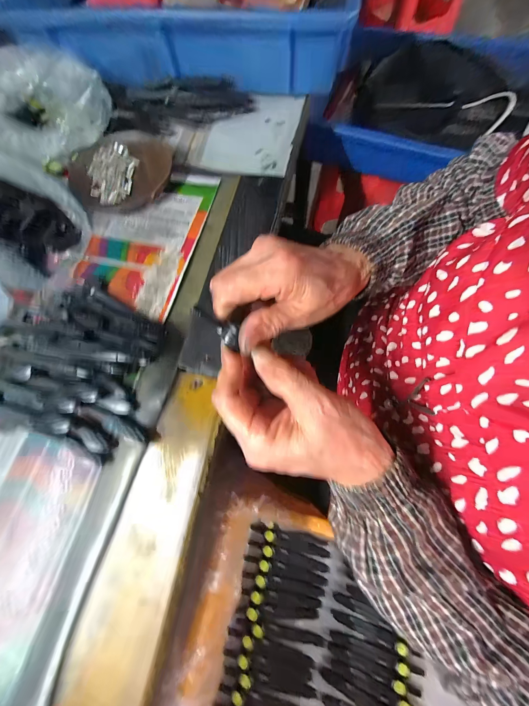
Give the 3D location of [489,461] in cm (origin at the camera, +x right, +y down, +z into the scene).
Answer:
(13.8, 6.6, 16.3)

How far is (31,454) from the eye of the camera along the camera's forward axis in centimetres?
21.1

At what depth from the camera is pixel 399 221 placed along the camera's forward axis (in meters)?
0.212

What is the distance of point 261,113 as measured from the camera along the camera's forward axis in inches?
13.50

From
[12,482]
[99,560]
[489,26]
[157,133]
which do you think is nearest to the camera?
[99,560]

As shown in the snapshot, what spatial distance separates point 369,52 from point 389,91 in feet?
0.298

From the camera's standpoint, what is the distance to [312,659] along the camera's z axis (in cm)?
38.3

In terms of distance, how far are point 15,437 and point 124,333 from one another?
0.122 meters

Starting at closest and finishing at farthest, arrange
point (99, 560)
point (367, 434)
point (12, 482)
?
point (367, 434)
point (99, 560)
point (12, 482)

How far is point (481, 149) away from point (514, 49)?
458 mm

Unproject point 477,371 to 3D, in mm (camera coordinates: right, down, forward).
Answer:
(139, 12, 173)

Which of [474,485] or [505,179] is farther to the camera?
[505,179]

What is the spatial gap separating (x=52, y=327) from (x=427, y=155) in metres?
0.539

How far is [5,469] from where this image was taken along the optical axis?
21.3cm

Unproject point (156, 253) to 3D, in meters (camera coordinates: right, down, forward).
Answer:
(-0.111, -0.102, 0.272)

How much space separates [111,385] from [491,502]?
0.275 meters

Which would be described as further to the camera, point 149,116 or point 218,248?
point 149,116

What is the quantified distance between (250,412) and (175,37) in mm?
447

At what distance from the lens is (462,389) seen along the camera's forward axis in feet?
0.589

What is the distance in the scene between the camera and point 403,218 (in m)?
0.211

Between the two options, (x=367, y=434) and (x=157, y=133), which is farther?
(x=157, y=133)

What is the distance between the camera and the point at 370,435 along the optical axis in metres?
0.157

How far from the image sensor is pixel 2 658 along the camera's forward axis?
170 mm
